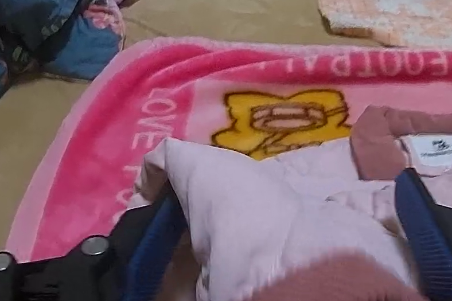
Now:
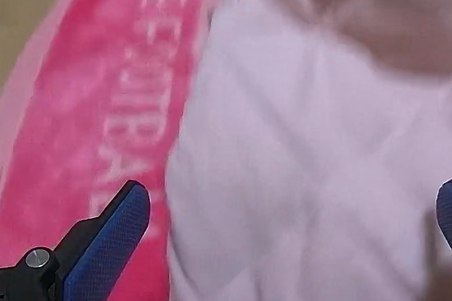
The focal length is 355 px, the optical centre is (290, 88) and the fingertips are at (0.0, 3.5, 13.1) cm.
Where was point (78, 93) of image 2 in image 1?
[78, 228]
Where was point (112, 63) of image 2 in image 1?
[106, 206]
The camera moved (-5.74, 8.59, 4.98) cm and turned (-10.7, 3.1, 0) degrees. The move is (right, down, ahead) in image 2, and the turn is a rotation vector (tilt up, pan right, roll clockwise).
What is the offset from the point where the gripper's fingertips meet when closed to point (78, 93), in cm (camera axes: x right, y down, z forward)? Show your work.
Match in image 1: (78, 228)
Lens distortion: too large to triangulate
Depth by eye ~ 26.7 cm
Right of the camera ~ -18.4 cm
Down from the camera ~ 0.4 cm
From the fingertips = (right, down, depth) - fingertips = (-18.4, 0.4, 26.7) - (0.0, 3.5, 13.1) = (-18.4, -3.1, 13.6) cm
Would closing now pinch that exact spot? no
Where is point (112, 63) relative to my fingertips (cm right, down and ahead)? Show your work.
Match in image 1: (106, 206)
Lens distortion: too large to triangulate
Depth by eye ~ 29.2 cm
Right of the camera ~ -16.2 cm
Down from the camera ~ -2.2 cm
From the fingertips = (right, down, depth) - fingertips = (-16.2, -2.2, 29.2) - (0.0, 3.5, 13.1) = (-16.2, -5.7, 16.1) cm
Would closing now pinch that exact spot? no
